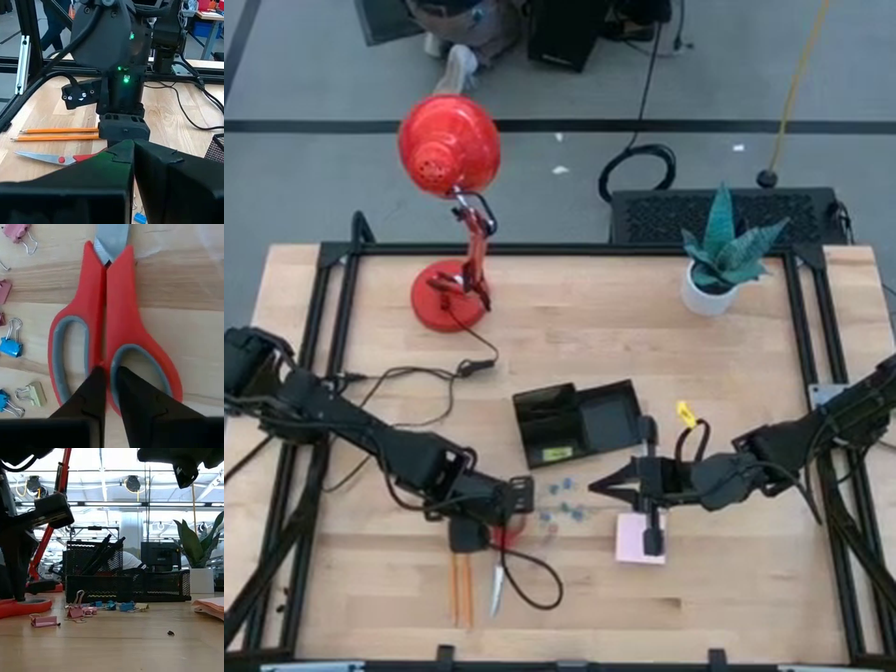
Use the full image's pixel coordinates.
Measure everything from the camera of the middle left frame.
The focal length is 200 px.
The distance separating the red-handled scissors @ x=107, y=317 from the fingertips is 3.5 centimetres.
